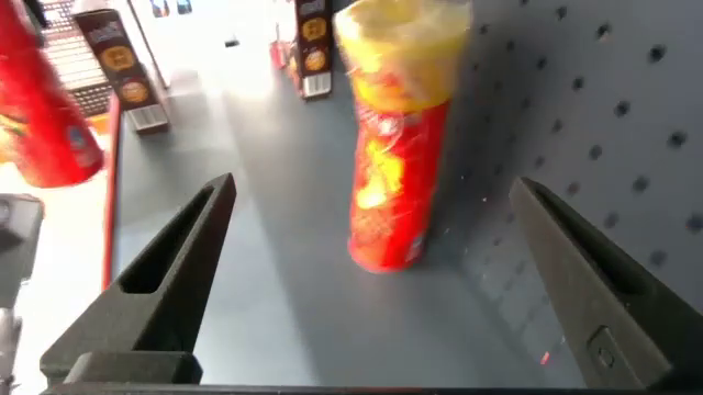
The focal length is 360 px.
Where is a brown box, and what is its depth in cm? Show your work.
Position in the image: (99, 22)
Edges: (105, 74), (137, 58)
Size in pixels = √((137 - 105)² + (74 - 58)²) = 36 px
Physical size ≈ 3.9 cm
Depth = focal length × physical size / size in pixels = 360 × 3.9 / 36 = 39.0 cm
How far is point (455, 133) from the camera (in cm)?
28.4
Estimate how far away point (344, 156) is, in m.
0.444
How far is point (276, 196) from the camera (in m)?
0.396
